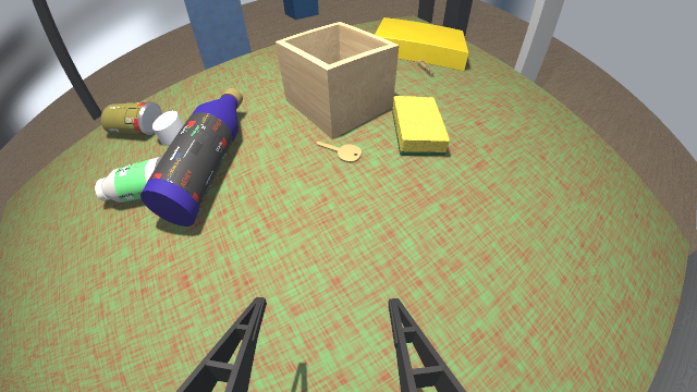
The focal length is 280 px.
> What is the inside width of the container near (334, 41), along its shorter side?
~0.089 meters
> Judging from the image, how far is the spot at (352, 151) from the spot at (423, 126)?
~0.088 meters
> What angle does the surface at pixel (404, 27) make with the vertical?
~90°
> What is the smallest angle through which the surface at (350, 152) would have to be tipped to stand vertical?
~89°
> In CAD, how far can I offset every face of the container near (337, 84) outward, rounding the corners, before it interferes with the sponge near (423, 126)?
~0.007 meters
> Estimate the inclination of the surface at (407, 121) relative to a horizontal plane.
~0°
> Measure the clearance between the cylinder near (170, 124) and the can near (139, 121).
~0.020 meters
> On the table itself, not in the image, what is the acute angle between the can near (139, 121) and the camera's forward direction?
~77°
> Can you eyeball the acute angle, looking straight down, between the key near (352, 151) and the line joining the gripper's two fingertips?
~27°
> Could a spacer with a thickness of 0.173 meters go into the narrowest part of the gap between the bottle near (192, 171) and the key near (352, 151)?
No
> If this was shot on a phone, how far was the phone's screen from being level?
~35°
